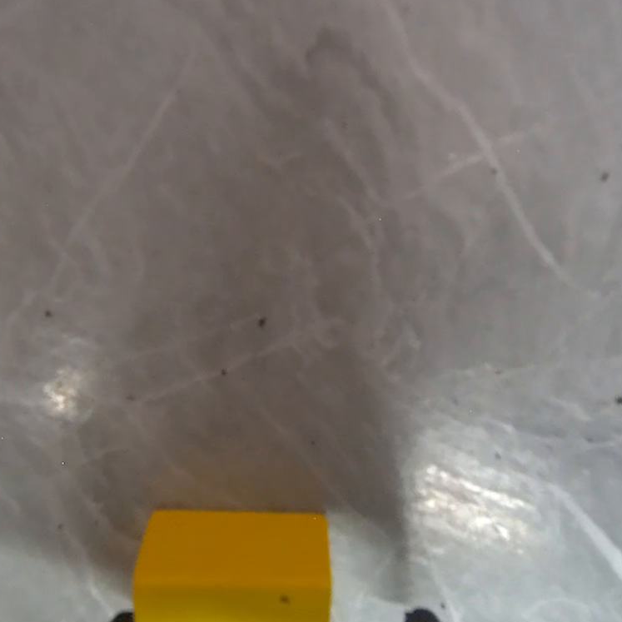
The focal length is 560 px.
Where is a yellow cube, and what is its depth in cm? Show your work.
Pixel: (231, 572)
Endpoints: (135, 614), (328, 619)
Size in pixels = √((328 - 135)² + (619 - 614)²) = 193 px
Real size ≈ 2.9 cm
Depth = focal length · real size / size in pixels = 560 · 2.9 / 193 = 8.4 cm
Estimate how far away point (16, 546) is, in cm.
10.0
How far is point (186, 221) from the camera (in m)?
0.08
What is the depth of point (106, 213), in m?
0.08
